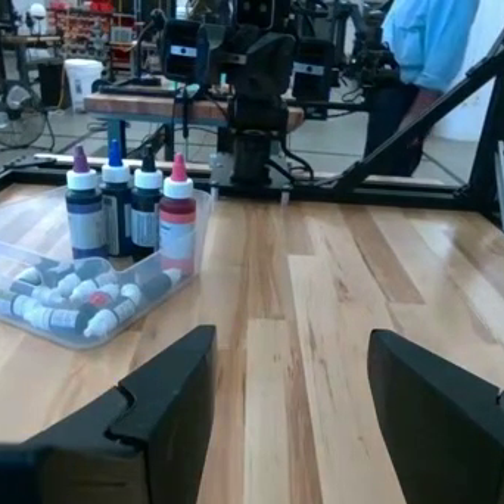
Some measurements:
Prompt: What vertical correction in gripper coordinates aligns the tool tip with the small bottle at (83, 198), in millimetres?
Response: down 41

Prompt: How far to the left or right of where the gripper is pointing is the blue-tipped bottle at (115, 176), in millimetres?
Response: left 156

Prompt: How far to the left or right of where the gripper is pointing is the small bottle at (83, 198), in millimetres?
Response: left 188

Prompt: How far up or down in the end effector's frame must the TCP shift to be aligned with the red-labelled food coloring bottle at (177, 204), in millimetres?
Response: down 42

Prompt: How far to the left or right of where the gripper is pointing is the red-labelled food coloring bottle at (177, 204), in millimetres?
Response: left 89

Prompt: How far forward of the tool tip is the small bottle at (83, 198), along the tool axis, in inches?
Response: 15.0

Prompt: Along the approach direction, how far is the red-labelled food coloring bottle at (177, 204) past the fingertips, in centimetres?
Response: 35.6

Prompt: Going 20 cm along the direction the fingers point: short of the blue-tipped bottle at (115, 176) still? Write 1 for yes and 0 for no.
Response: 1

